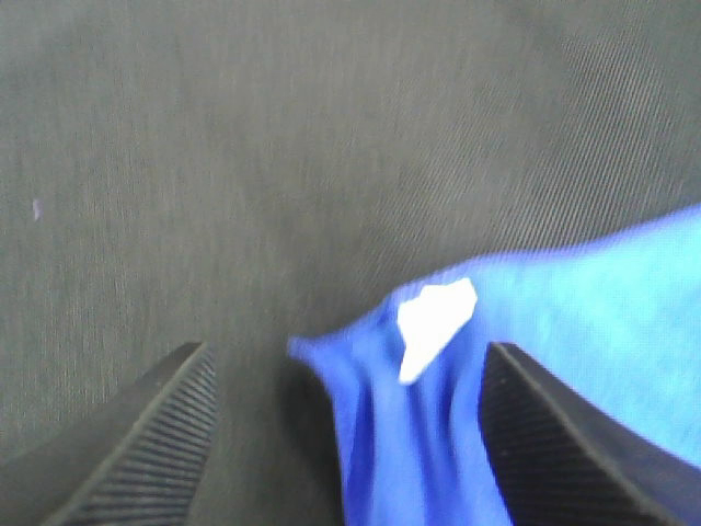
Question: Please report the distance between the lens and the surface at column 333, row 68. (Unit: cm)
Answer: 28.4cm

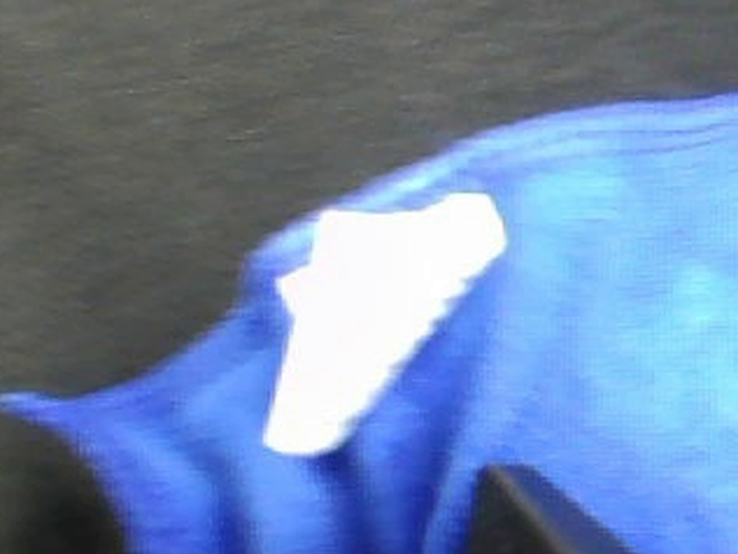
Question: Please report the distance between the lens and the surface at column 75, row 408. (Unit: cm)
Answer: 15.9cm

